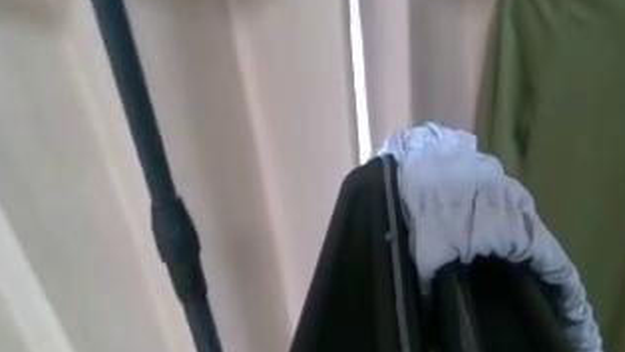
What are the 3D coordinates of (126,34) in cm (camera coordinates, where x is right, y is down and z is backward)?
(-11.2, -8.5, -40.6)

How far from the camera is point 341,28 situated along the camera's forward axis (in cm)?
56.5

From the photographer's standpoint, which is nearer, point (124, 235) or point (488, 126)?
point (488, 126)

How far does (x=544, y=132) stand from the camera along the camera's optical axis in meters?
0.566

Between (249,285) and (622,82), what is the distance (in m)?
0.502

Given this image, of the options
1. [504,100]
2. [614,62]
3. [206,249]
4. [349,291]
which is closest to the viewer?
[349,291]

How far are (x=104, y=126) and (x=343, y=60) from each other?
10.21 inches

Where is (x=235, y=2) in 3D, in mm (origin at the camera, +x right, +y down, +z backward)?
(-71, -160, -621)

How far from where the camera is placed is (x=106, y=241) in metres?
0.762

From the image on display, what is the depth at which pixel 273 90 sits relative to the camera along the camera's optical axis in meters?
0.657

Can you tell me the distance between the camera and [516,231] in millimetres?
103

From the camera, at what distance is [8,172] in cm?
66.7

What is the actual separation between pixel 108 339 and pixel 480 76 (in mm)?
559

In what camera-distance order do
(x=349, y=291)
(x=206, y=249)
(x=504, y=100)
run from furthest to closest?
(x=206, y=249)
(x=504, y=100)
(x=349, y=291)

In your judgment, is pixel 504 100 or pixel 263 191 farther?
pixel 263 191

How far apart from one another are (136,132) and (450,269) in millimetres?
369

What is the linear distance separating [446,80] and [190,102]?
0.249 meters

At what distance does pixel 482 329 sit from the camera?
0.293 ft

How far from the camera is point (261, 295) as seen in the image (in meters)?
0.836

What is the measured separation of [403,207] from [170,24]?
531 mm

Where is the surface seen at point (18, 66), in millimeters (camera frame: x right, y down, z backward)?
(-269, -100, -625)

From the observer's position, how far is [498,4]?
1.831ft
